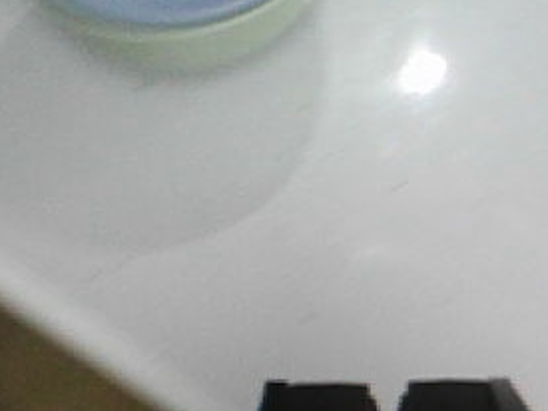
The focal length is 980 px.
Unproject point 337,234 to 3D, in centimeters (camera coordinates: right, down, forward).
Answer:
(2.5, 1.1, 37.7)

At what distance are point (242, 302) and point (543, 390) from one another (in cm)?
11.4

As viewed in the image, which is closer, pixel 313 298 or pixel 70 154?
pixel 313 298

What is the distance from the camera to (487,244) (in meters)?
0.372

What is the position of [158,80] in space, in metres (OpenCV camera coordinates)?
(-0.047, -0.051, 0.411)

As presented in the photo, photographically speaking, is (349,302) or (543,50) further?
(543,50)

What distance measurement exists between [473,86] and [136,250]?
0.152 meters

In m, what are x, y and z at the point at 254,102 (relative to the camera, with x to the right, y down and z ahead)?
(-0.008, -0.042, 0.404)

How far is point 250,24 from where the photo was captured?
35.3cm

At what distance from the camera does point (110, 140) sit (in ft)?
1.312

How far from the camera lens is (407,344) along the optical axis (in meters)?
0.356

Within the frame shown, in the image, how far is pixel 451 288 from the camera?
1.196 feet

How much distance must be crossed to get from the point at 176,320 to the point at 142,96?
9.8 cm

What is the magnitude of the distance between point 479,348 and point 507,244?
43 millimetres

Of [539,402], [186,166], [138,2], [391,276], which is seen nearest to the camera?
[539,402]

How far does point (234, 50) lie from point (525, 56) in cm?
12.7

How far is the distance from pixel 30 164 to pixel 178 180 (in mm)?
58

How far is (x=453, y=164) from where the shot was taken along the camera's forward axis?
0.387 metres

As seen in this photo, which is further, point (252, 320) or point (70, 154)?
point (70, 154)

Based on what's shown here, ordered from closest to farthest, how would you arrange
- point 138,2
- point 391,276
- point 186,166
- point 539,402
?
point 539,402, point 391,276, point 186,166, point 138,2

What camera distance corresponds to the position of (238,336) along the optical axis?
362 millimetres

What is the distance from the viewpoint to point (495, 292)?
1.191 feet

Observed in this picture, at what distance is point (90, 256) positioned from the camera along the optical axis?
0.379 m
